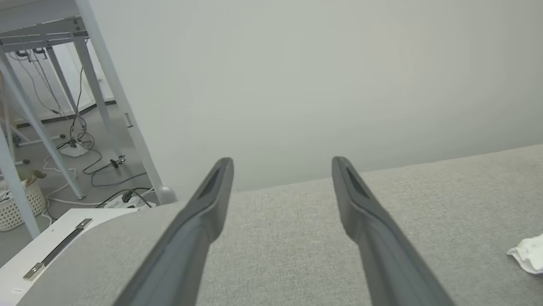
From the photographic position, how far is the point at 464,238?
25.5 cm

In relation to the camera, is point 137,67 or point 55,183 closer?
point 137,67

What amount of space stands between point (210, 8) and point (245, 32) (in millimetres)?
78

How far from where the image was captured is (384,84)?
53.3cm

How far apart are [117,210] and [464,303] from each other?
2.725 feet

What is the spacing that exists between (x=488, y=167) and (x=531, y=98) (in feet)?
1.160

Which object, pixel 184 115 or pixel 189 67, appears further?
pixel 184 115

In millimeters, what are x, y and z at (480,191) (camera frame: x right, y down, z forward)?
(273, 51, 317)

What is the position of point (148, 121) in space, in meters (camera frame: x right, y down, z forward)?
(-0.288, -0.073, 0.580)

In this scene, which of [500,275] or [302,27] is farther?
[302,27]

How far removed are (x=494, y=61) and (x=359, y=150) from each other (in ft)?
1.108

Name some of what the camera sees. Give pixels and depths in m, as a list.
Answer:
- white basket (7,205): 0.964 m

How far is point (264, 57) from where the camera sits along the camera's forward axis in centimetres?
50.8

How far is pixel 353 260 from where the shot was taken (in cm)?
25.3

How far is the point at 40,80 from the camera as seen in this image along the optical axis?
1898mm

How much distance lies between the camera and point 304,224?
1.023 feet

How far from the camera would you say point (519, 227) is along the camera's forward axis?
0.255m

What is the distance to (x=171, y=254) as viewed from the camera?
0.064m
